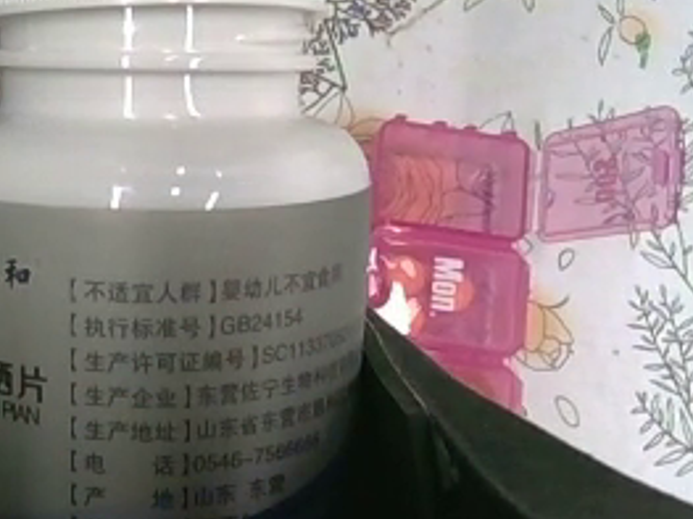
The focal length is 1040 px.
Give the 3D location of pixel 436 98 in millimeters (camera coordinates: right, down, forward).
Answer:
(24, -44, 290)

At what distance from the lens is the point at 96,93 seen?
0.098 metres

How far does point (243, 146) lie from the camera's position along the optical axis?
0.100 meters

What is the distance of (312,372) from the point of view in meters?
0.107

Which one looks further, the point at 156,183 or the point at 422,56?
the point at 422,56

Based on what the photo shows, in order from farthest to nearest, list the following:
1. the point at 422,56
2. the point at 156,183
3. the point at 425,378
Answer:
the point at 422,56 → the point at 425,378 → the point at 156,183

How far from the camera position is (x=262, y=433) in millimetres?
103

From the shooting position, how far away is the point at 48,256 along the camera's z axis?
0.094 metres

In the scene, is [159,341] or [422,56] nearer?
[159,341]

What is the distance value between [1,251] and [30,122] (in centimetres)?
1.3

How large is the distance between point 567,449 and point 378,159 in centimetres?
17.4

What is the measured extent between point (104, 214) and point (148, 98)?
0.013 m

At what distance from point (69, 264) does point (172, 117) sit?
0.018 meters

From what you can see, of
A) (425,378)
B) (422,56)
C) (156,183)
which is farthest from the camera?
(422,56)

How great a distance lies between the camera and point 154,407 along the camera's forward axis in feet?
0.321

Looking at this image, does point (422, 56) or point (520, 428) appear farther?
point (422, 56)

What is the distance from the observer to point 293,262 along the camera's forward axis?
10.2cm

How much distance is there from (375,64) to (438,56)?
0.058 feet

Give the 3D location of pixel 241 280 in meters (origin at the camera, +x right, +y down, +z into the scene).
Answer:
(-0.010, 0.002, 0.098)

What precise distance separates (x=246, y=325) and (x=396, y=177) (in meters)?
0.172

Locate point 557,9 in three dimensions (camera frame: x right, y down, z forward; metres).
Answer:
(0.058, -0.070, 0.300)

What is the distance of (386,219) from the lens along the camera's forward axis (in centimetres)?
26.6

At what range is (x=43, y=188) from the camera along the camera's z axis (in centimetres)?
9.4
